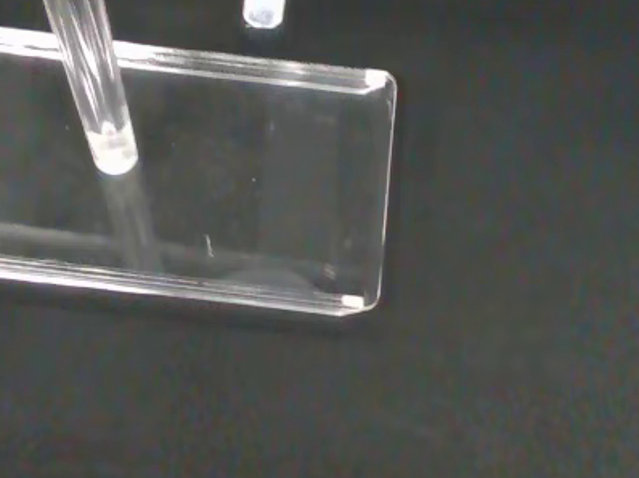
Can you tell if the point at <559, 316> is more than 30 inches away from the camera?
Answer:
no
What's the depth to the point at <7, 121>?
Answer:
about 14.1 inches
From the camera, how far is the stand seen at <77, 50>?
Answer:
about 11.0 inches
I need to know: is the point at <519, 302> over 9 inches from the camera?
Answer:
yes
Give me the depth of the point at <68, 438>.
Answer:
about 12.4 inches
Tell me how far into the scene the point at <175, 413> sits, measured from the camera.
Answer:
about 12.7 inches
